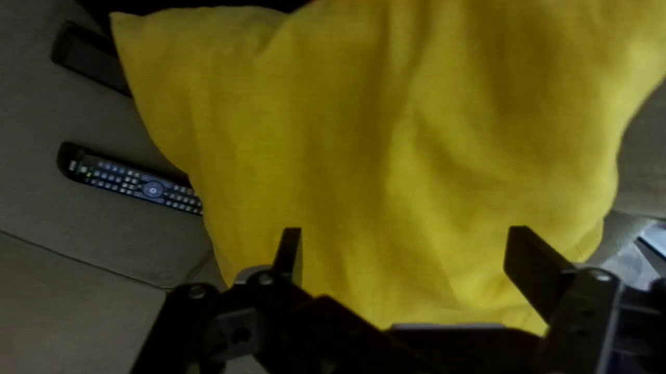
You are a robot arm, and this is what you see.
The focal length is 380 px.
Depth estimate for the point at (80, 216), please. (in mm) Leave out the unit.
555

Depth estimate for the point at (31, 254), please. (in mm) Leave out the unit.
589

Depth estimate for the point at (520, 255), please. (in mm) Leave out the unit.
150

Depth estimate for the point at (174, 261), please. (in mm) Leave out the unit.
660

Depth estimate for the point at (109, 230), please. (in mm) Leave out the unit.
582

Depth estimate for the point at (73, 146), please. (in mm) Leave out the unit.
493

